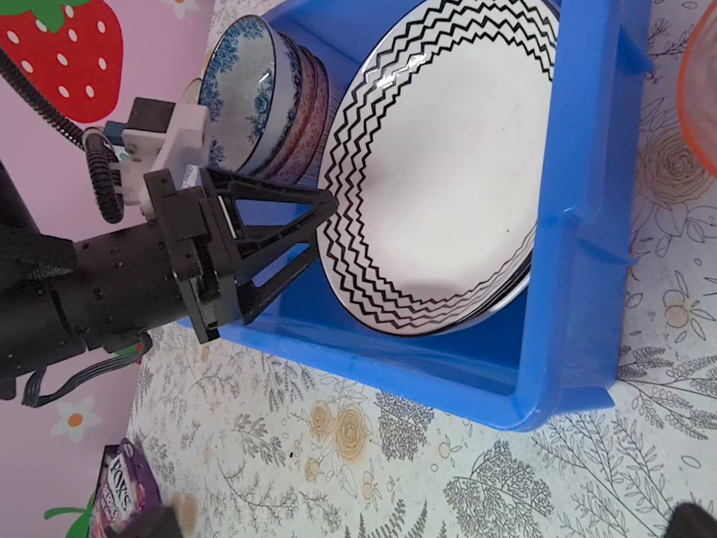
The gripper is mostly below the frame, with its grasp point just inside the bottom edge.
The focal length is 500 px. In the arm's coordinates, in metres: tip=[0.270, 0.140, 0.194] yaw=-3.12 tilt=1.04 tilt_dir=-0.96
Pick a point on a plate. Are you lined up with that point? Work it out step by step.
Plate: at (432, 162)
Spot straight below the gripper: (700, 477)
Gap right in the image ≈ -0.132 m
Gap up in the image ≈ 0.185 m
Image right, in the arm's axes = (cos(yaw), sin(yaw)) = (cos(-3.12), sin(-3.12)) = (-1.000, -0.022)
Image up, in the arm's axes = (-sin(yaw), cos(yaw)) = (0.022, -1.000)
Move = gap right × image right + gap up × image up = -0.132 × (-1.000, -0.022) + 0.185 × (0.022, -1.000) = (0.136, -0.182) m
Target = tip + move = (0.270, 0.140) + (0.136, -0.182) = (0.406, -0.042) m
Distance to move = √(0.136² + (-0.182)²) = 0.227 m
Lined up (within 0.02 m)? 0.227 ≥ 0.02, so no
